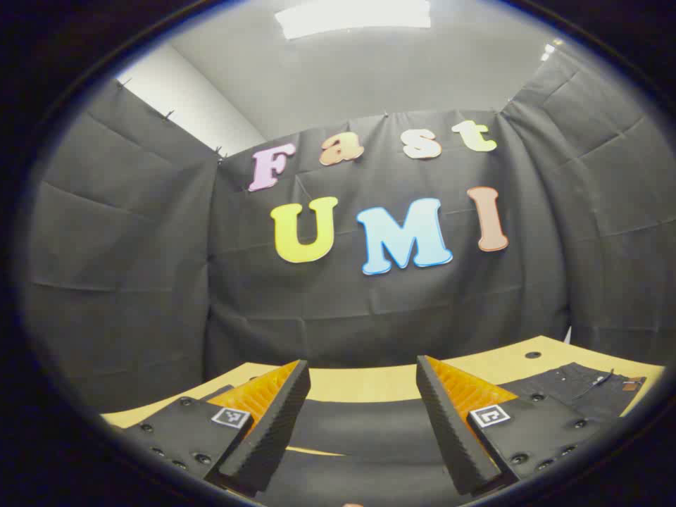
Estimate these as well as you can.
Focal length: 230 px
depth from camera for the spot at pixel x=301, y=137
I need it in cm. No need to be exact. 84 centimeters.
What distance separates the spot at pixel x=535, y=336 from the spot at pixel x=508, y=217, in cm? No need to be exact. 55 centimeters.
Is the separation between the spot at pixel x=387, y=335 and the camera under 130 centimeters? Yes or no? Yes.
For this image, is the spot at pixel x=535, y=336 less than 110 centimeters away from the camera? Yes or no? Yes.
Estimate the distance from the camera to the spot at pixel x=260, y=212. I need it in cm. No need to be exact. 84 centimeters.
